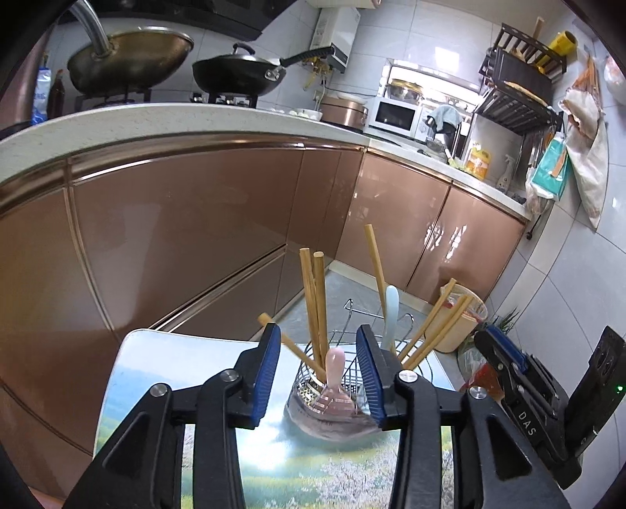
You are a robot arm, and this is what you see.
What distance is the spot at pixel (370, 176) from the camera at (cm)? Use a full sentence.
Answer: Measured from the camera, the spot at pixel (370, 176) is 112.0 centimetres away.
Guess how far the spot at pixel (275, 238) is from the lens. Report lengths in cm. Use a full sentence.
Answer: The estimated depth of the spot at pixel (275, 238) from the camera is 68.6 centimetres.
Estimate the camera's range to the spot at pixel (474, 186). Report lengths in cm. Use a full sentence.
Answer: From the viewpoint of this photo, the spot at pixel (474, 186) is 89.2 centimetres away.
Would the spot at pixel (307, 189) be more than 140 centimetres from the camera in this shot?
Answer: nope
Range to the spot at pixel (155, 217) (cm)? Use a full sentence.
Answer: Along the camera's viewing axis, the spot at pixel (155, 217) is 30.1 centimetres out.
